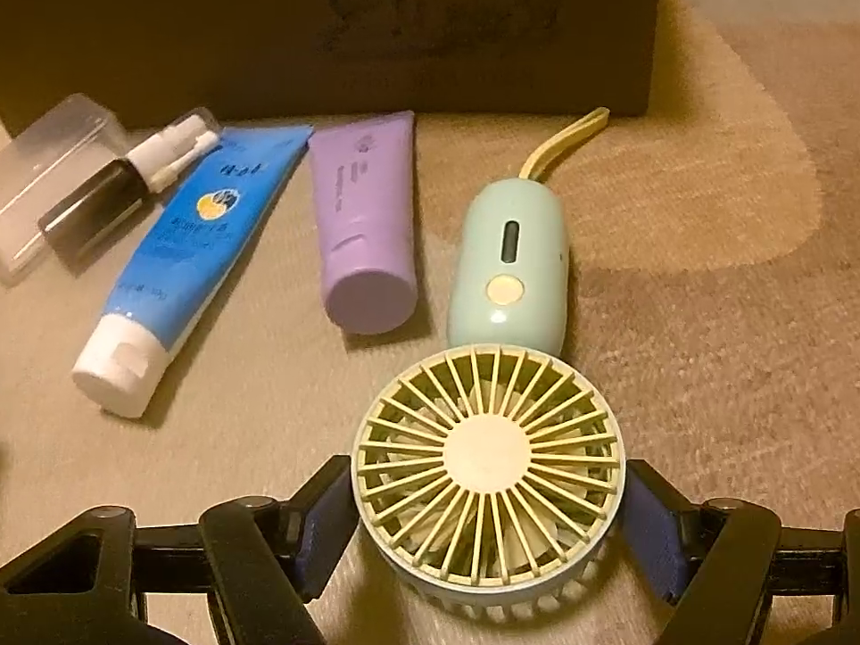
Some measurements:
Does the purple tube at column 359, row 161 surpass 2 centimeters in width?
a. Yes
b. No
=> a. Yes
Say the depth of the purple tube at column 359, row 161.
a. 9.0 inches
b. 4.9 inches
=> a. 9.0 inches
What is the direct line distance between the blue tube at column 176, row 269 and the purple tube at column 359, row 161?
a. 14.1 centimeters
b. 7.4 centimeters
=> b. 7.4 centimeters
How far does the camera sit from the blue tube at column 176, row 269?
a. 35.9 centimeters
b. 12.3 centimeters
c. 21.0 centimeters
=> c. 21.0 centimeters
